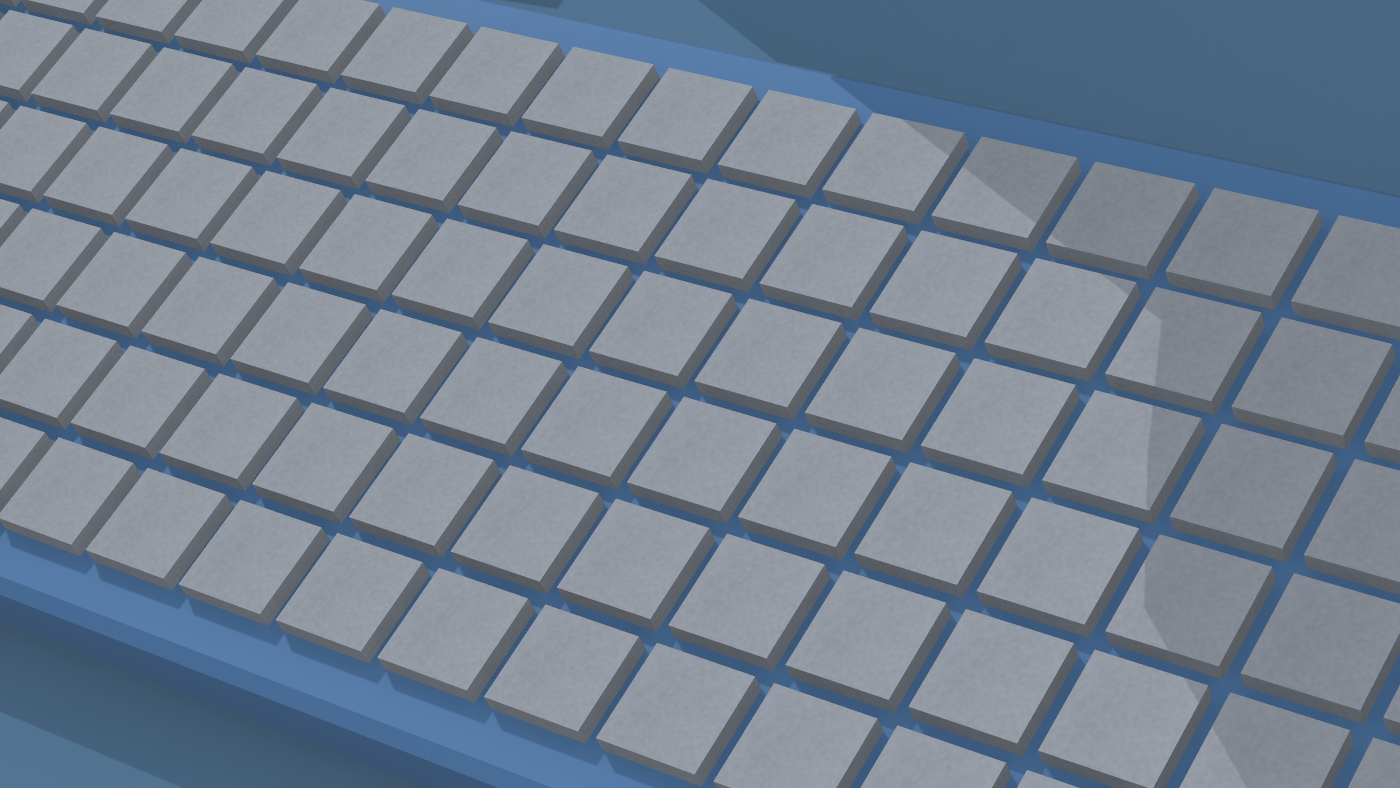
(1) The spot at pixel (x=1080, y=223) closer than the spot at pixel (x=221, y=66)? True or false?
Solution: true
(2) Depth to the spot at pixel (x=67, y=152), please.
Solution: 518mm
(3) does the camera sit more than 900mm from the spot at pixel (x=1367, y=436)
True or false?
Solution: false
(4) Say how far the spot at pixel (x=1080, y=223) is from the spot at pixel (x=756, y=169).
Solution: 54mm
